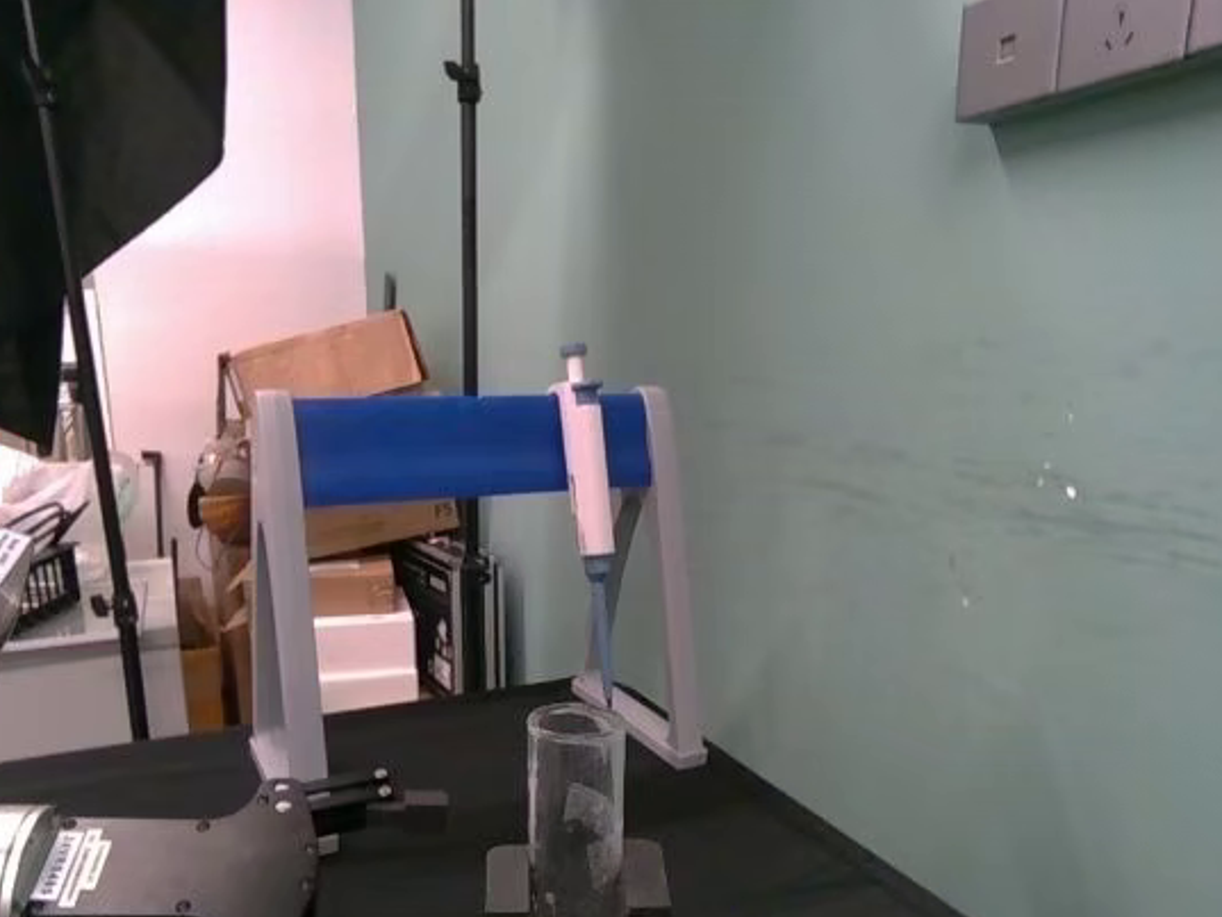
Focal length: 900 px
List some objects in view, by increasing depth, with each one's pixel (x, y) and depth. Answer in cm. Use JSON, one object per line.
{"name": "white pipette", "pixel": [581, 412], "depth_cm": 61.0}
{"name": "white box", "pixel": [360, 642], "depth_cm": 172.3}
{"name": "white box", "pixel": [340, 692], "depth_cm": 172.6}
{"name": "cardboard box", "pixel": [378, 353], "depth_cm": 177.1}
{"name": "cardboard box", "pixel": [347, 585], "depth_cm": 177.9}
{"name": "cardboard box", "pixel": [337, 531], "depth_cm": 183.4}
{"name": "cardboard box", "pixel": [201, 663], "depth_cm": 208.7}

